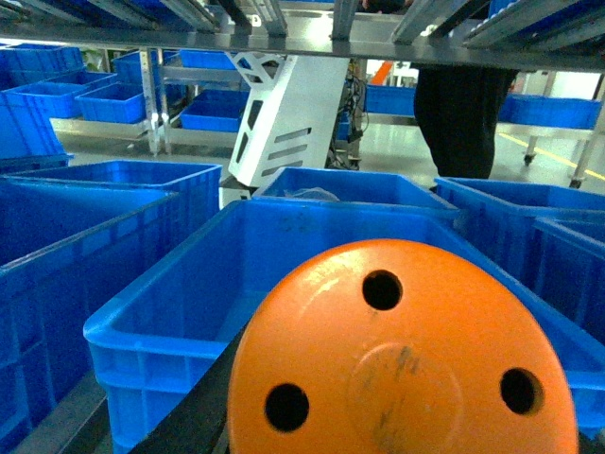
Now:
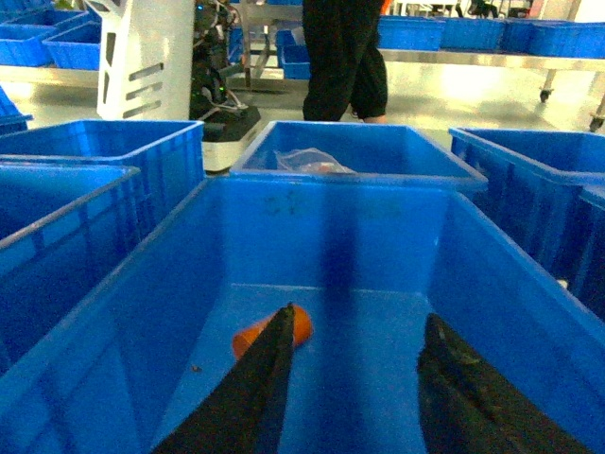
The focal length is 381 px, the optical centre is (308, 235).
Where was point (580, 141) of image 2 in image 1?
[548, 191]
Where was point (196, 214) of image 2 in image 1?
[227, 223]
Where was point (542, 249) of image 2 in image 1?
[508, 271]
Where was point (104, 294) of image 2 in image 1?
[177, 255]
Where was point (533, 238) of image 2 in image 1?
[500, 259]
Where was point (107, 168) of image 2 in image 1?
[151, 191]
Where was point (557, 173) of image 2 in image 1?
[516, 207]
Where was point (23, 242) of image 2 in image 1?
[103, 231]
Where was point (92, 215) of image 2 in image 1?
[146, 221]
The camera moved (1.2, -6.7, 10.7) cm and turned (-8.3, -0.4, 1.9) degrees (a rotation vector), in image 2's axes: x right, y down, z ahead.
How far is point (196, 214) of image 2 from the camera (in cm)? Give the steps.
Match in image 1: (227, 223)
Lens distortion: small
With the camera's turn undone = (227, 223) rotated by (8.3, 0.4, -1.9) degrees = (227, 170)
Disparity in y = 170 − 214 = -44 px
Pixels from centre = 170 − 235 = -65 px
Depth = (focal length × move down − pixels from centre × move ahead) / disparity = (381 × (-6.7) − (-65) × 10.7) / (-44) = (-2552.7 − (-695.5)) / (-44) = -1857.2 / (-44) = 42.2 cm
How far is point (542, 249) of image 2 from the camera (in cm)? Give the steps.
Match in image 1: (508, 271)
Lens distortion: small
With the camera's turn undone = (508, 271) rotated by (8.3, 0.4, -1.9) degrees = (511, 209)
Disparity in y = 209 − 249 = -40 px
Pixels from centre = 209 − 235 = -26 px
Depth = (focal length × move down − pixels from centre × move ahead) / disparity = (381 × (-6.7) − (-26) × 10.7) / (-40) = (-2552.7 − (-278.2)) / (-40) = -2274.5 / (-40) = 56.9 cm
